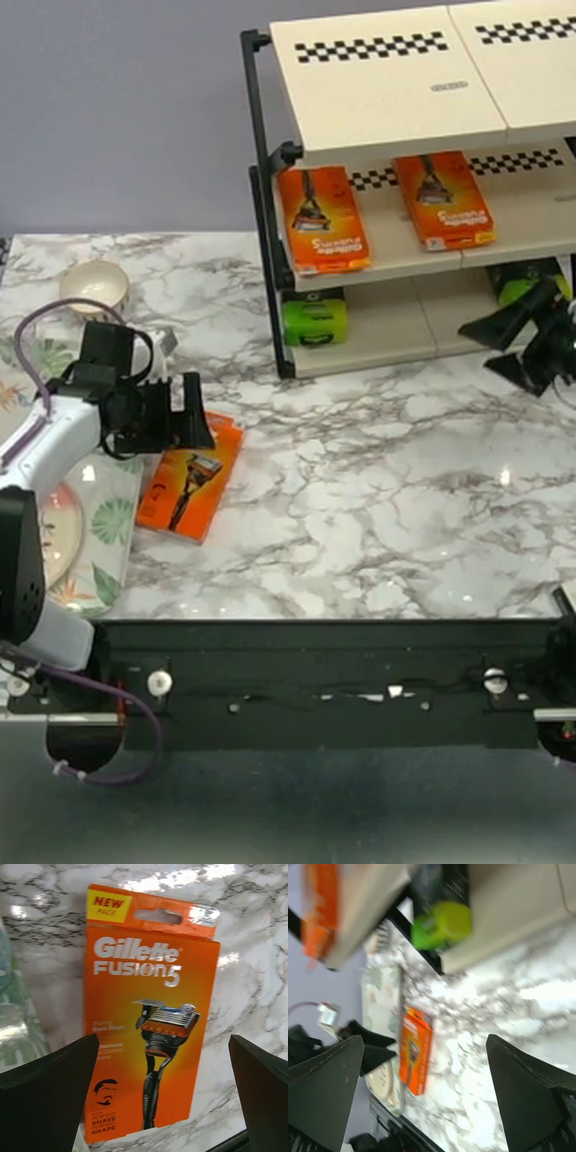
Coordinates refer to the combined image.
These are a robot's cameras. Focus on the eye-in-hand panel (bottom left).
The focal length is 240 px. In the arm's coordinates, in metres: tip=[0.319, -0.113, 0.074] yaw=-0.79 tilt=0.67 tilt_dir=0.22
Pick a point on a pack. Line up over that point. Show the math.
Pack: at (150, 1014)
Going straight down, the gripper lands at: (146, 1021)
Error right in the image ~ 0.004 m
Error up in the image ~ 0.005 m
Image right, in the arm's axes = (cos(yaw), sin(yaw)) = (cos(-0.79), sin(-0.79)) = (0.704, -0.710)
Image up, in the arm's axes = (-sin(yaw), cos(yaw)) = (0.710, 0.704)
Move = error right * image right + error up * image up = 0.004 * (0.704, -0.710) + 0.005 * (0.710, 0.704) = (0.006, 0.001) m
Target = tip + move = (0.319, -0.113) + (0.006, 0.001) = (0.325, -0.112) m
Length of the move = sqrt(0.006**2 + 0.001**2) = 0.006 m
Lined up before moving (within 0.02 m)? 0.006 < 0.02, so yes
